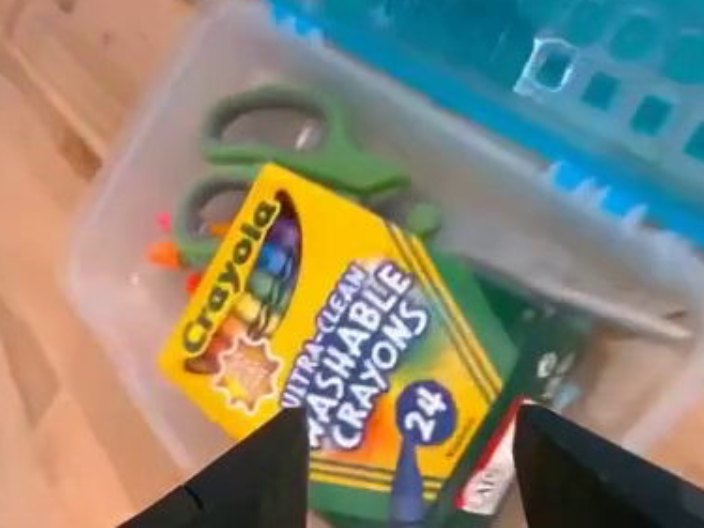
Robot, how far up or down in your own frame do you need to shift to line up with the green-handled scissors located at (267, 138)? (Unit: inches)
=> up: 1.6 inches
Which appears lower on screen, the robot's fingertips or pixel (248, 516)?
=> pixel (248, 516)
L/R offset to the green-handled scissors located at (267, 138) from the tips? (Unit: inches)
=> left: 1.9 inches
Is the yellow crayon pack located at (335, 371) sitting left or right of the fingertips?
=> left
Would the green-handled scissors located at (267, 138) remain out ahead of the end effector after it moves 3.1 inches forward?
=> yes
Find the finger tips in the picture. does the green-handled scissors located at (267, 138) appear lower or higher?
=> higher
